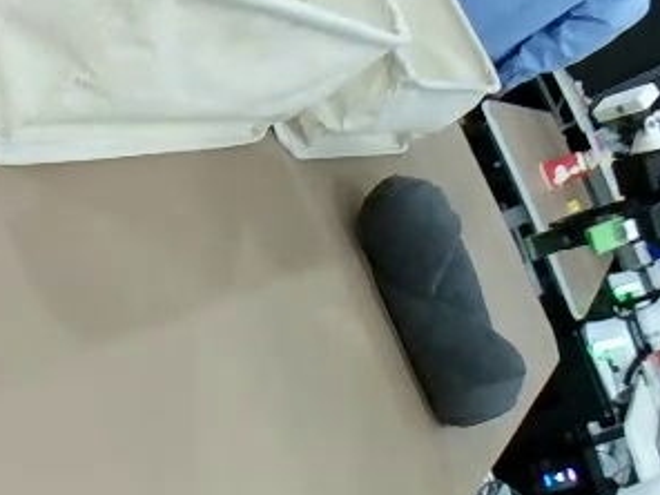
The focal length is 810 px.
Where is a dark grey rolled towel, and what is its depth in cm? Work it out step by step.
Location: (444, 299)
Opposite edges: (384, 181), (491, 419)
Size in pixels = sqrt((491 - 384)^2 + (419 - 181)^2) = 261 px
Physical size: about 21.0 cm
Depth = focal length * physical size / size in pixels = 810 * 21.0 / 261 = 65.2 cm
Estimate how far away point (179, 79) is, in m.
0.37
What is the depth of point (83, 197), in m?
0.40
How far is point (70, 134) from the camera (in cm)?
37.8
